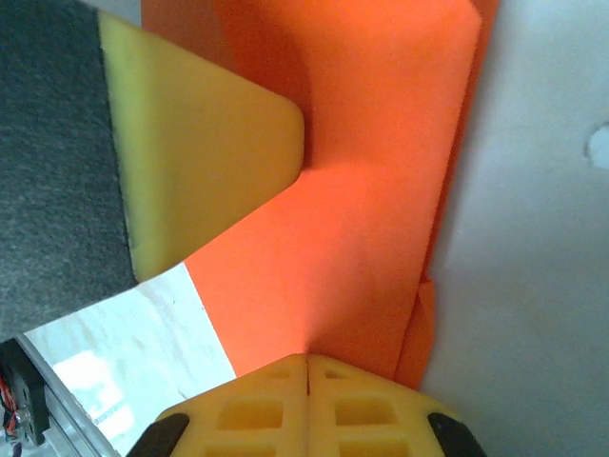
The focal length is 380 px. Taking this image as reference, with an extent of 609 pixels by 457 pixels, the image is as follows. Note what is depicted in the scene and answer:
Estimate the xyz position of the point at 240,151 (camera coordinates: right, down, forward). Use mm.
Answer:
(-11, -13, 61)

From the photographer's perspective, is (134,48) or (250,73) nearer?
(134,48)

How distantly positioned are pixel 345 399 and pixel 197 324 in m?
0.068

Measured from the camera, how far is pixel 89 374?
0.204 metres

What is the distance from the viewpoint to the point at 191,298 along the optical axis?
122mm

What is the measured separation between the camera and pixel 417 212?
0.066 meters

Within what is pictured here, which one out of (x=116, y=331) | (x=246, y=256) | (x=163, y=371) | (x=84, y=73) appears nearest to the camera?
(x=84, y=73)

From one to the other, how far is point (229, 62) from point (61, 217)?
5.6 centimetres

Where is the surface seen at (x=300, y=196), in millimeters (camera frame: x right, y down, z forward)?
(-1, -8, 82)

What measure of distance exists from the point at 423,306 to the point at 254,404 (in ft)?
0.122

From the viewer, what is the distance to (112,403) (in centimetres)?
19.0

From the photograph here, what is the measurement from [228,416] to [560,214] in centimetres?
6.5

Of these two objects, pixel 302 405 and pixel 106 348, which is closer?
pixel 302 405

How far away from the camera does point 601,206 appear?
51mm

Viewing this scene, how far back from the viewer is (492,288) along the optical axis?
0.063m

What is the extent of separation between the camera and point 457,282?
6.6cm

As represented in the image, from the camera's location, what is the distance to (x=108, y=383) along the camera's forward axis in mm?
188
